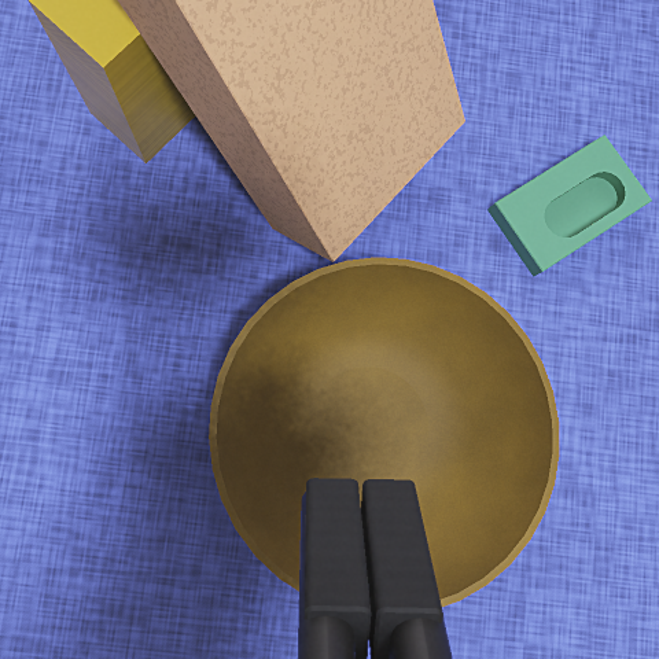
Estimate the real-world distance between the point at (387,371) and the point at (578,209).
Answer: approximately 131 mm
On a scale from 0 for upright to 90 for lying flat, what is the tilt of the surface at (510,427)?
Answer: approximately 35 deg
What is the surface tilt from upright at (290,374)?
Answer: approximately 52 deg
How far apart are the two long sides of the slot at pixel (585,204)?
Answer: approximately 21 mm
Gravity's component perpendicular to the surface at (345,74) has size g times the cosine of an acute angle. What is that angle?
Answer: approximately 51 deg
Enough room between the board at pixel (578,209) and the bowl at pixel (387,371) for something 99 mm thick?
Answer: no
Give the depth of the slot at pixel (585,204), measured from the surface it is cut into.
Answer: approximately 7 mm
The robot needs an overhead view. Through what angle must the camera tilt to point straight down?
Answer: approximately 11 deg
